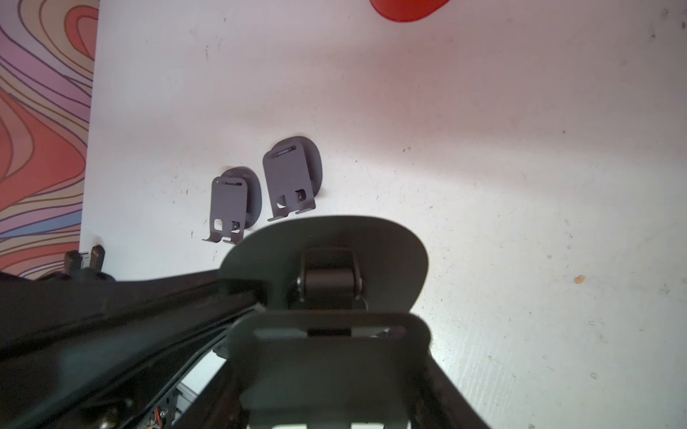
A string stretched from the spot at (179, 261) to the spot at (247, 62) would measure 0.31 m.
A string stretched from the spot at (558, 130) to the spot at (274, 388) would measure 0.29 m.
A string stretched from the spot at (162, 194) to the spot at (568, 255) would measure 0.54 m.
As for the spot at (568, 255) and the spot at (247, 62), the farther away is the spot at (247, 62).
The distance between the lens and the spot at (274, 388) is 0.07 m.
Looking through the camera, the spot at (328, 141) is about 0.30 m away.
